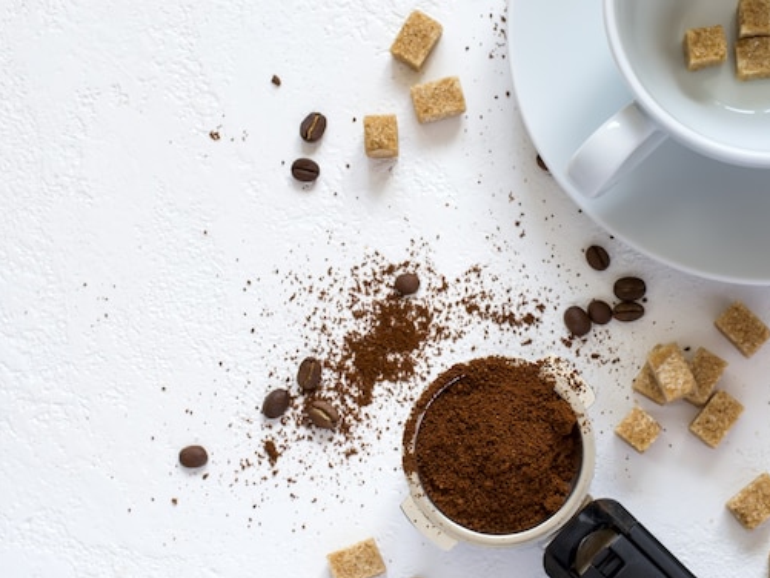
depth of the coffee grounds in portafilter
a: 1105 mm
b: 4698 mm
c: 2278 mm
d: 536 mm
-> d
From the camera's point of view, is pixel (66, 112) more than 300 mm away?
a: Yes
b: No
-> a
How far away does pixel (265, 297) sit from the point where this was shot?
a: 575 mm
b: 94 mm
c: 171 mm
d: 314 mm
-> a
Can you tell how far the brown sugar cube @ (415, 40) is from the camera?
a: 563 mm
b: 400 mm
-> a
Tell me the distance between the camera and pixel (590, 49).
a: 2476 mm
b: 521 mm
c: 1136 mm
-> b
